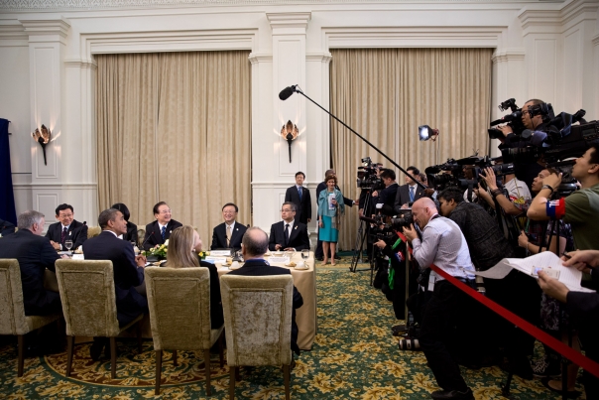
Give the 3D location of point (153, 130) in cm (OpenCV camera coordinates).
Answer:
(-284, -135, 796)

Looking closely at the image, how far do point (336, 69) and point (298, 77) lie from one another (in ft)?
2.95

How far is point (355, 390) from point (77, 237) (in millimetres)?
3940

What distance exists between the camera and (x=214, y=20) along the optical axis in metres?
7.48

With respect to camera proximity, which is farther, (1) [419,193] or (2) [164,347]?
(1) [419,193]

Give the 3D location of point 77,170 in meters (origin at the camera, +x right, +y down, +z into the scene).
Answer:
(-4.20, -0.56, 7.77)

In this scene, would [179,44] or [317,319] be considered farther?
[179,44]

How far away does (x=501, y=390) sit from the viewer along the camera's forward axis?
2.68 m

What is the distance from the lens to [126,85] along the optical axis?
792cm

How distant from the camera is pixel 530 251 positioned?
2957mm

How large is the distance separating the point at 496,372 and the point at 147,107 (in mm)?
7292

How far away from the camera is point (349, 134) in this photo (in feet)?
25.5

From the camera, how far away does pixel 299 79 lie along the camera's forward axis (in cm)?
723

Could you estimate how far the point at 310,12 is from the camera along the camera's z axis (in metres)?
7.14

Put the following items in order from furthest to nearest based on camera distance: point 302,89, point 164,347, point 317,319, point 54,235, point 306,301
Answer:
point 302,89
point 54,235
point 317,319
point 306,301
point 164,347

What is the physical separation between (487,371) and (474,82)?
6101 mm

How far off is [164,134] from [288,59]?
279 centimetres

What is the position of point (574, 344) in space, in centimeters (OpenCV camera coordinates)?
(175, 92, 261)

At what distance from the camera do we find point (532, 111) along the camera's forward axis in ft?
9.29

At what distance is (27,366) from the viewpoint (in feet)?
10.1

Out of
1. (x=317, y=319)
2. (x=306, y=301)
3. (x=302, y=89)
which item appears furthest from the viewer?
(x=302, y=89)

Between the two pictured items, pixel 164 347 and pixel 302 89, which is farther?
pixel 302 89

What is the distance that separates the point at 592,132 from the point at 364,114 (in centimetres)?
569
